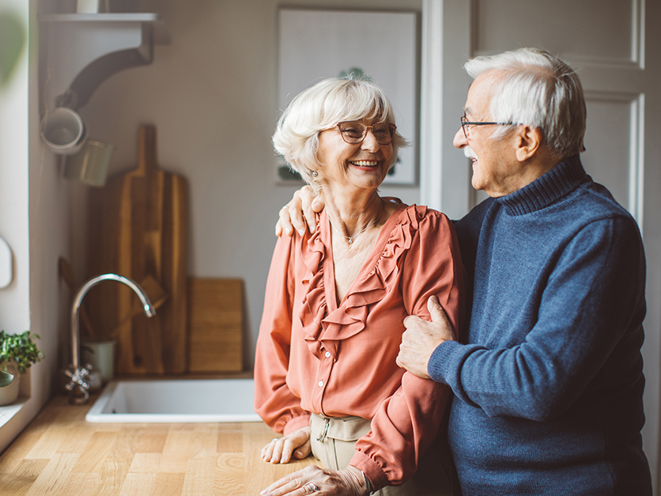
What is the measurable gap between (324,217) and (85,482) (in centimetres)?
77

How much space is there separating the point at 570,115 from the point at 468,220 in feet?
1.24

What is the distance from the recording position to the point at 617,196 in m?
1.73

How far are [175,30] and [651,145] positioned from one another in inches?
66.2

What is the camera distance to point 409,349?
1044 millimetres

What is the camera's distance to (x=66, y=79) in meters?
1.63

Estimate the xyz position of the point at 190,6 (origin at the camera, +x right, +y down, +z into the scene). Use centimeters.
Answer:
(-52, -90, 201)

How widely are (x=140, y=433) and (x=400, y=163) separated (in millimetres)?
1324

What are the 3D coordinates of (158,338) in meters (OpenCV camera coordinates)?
(-0.65, 0.34, 2.03)

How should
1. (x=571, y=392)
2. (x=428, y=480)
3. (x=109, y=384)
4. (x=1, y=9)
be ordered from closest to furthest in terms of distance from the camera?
(x=571, y=392) < (x=428, y=480) < (x=1, y=9) < (x=109, y=384)

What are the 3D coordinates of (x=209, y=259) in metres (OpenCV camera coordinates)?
(-0.47, 0.05, 2.10)

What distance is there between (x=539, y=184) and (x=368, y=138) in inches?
13.6

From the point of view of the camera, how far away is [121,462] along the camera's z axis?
1.25m

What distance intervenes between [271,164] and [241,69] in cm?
37

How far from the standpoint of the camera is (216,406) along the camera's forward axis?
197cm

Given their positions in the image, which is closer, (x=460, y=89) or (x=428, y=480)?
(x=428, y=480)

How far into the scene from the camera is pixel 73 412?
1.57 meters

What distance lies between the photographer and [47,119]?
62.6 inches

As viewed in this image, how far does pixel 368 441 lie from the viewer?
1.03m

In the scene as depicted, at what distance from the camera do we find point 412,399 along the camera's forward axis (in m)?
1.04

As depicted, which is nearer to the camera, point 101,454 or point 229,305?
point 101,454

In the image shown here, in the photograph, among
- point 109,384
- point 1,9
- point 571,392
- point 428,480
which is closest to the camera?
point 571,392

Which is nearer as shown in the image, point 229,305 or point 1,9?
point 1,9
